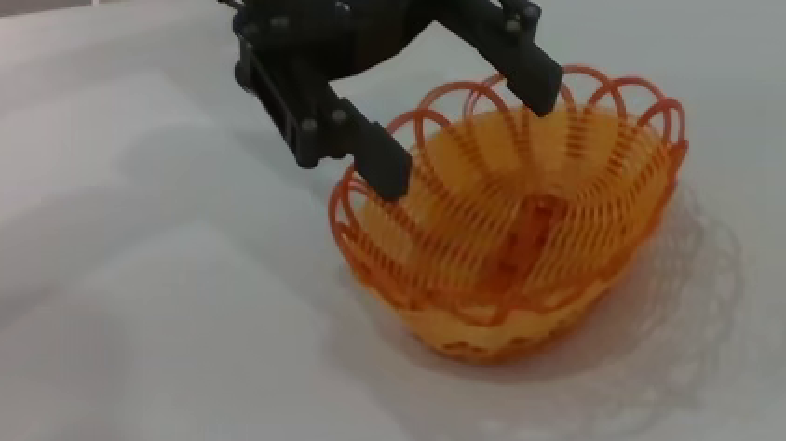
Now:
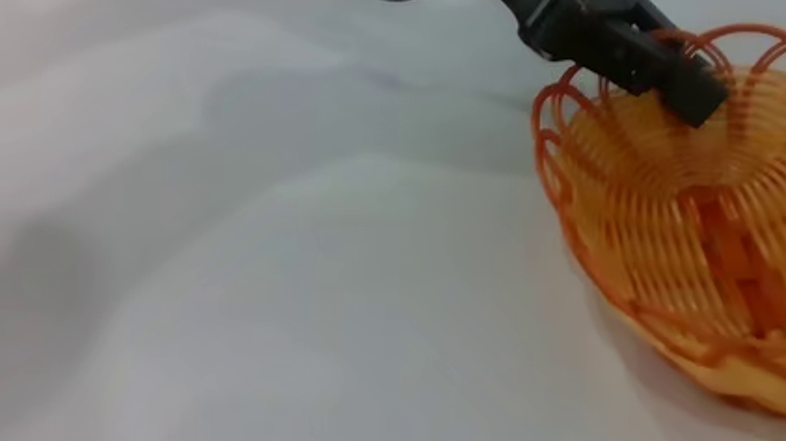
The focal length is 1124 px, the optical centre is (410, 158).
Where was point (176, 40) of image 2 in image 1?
[202, 110]
